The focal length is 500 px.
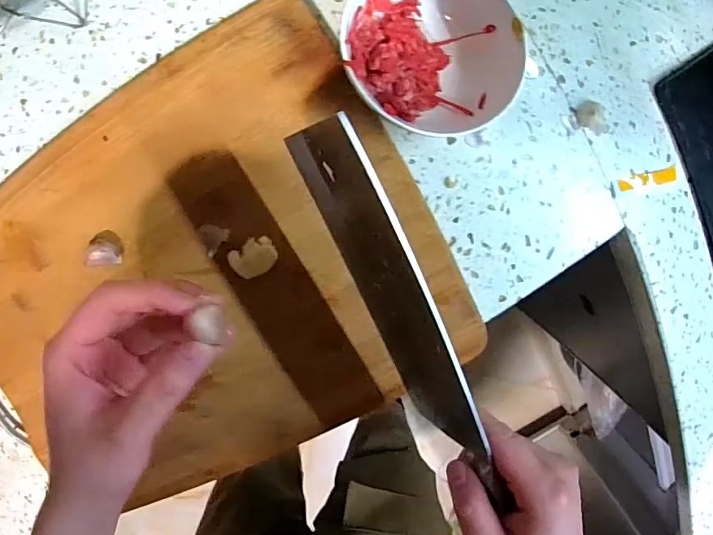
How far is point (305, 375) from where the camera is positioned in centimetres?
35.7

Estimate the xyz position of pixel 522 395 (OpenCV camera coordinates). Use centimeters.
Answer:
(45.2, 33.0, 125.8)

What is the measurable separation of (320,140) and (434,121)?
76 millimetres

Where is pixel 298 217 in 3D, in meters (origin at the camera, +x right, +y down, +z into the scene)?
(-0.038, -0.033, 0.334)

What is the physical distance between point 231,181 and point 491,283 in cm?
20.3

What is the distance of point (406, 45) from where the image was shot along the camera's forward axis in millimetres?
306

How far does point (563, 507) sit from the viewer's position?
0.763 ft

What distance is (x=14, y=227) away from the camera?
0.320m

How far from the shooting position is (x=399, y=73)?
310 millimetres

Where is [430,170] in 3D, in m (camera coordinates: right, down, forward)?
(0.053, -0.068, 0.350)

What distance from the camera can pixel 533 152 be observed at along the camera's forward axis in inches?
13.86

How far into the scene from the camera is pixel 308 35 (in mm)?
306

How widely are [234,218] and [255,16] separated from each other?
14.1 centimetres

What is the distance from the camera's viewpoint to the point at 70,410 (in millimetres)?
205

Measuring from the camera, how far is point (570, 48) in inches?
13.28
